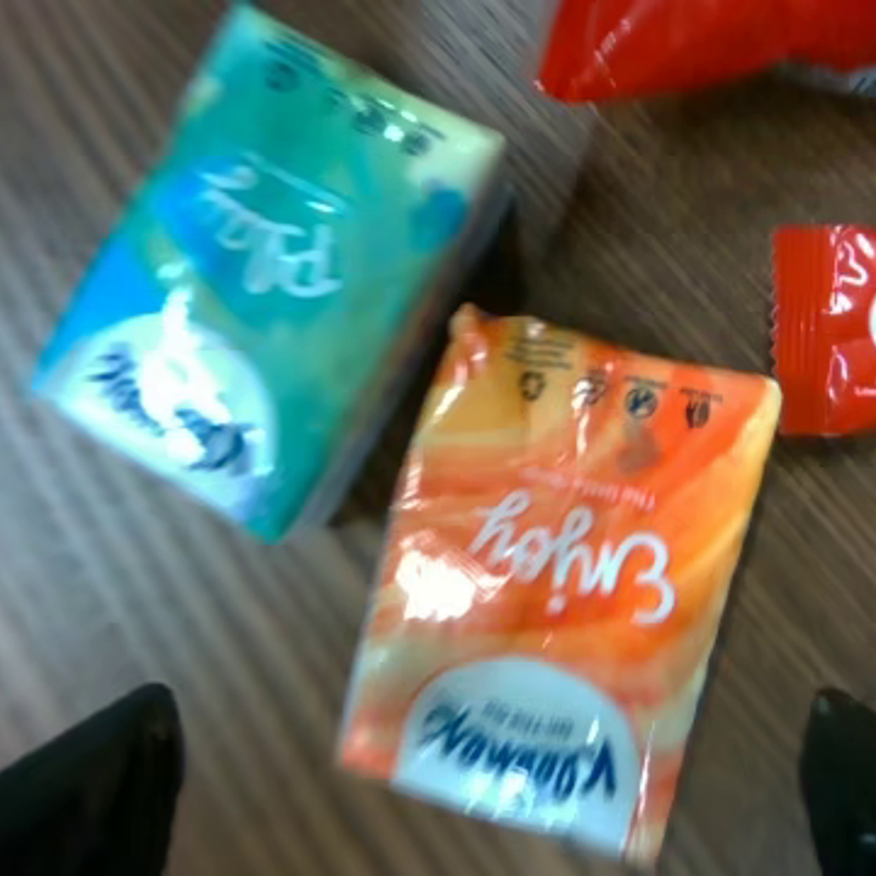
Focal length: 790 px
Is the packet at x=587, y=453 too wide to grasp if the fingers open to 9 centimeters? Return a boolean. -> False
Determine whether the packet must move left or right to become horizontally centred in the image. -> Left.
